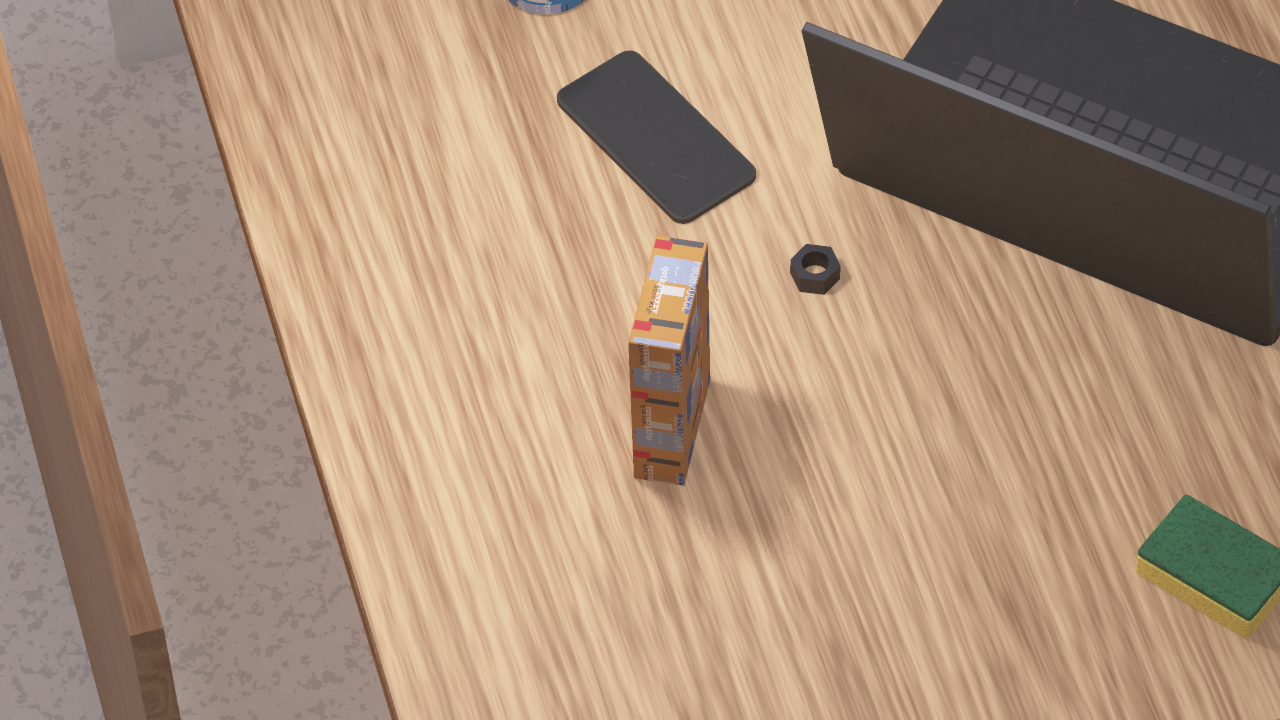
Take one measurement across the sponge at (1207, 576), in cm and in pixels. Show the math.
Physical size ≈ 6.7 cm
Edge pixels: (1190, 605), (1238, 525)
Size in pixels = √((1238 - 1190)² + (605 - 525)²) = 93 px
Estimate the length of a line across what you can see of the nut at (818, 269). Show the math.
Physical size ≈ 3.6 cm
Edge pixels: (790, 269), (839, 269)
Size in pixels = 839 - 790 = 49 px
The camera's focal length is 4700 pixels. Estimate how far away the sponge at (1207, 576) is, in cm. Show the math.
Distance from the camera = focal length · physical size / size in pixels = 4700 · 6.7 / 93 = 338.6 cm
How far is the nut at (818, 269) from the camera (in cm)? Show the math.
Distance from the camera = focal length · physical size / size in pixels = 4700 · 3.6 / 49 = 345.3 cm
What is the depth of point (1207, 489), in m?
3.329
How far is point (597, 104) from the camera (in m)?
3.540
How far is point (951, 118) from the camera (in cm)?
331.0
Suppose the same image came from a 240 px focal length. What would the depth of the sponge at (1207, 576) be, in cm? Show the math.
Distance from the camera = focal length · physical size / size in pixels = 240 · 6.7 / 93 = 17.3 cm
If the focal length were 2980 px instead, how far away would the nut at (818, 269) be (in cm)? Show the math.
Distance from the camera = focal length · physical size / size in pixels = 2980 · 3.6 / 49 = 218.9 cm
